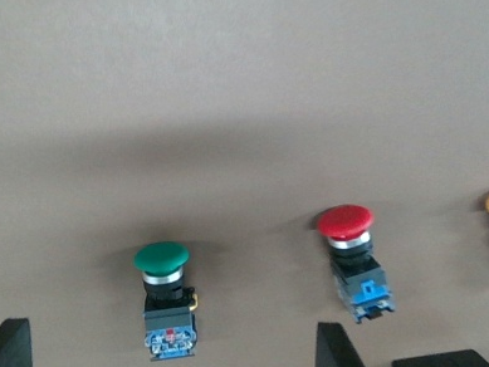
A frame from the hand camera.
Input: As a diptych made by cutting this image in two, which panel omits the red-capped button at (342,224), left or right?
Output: left
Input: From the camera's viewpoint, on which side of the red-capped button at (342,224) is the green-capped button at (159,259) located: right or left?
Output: left
